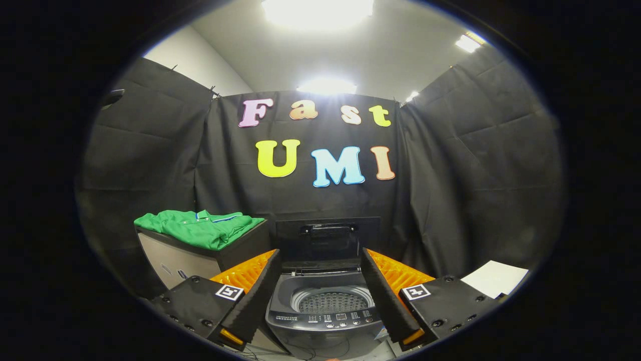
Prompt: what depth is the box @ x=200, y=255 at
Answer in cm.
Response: 22.9 cm

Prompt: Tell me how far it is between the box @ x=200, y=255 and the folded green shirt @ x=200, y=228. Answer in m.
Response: 0.096 m

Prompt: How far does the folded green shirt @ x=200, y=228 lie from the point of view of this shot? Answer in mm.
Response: 298 mm

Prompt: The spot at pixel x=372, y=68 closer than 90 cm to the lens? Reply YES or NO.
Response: NO

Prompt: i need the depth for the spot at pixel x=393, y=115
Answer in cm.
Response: 130.2 cm

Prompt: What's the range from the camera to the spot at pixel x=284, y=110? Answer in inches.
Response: 47.1 in

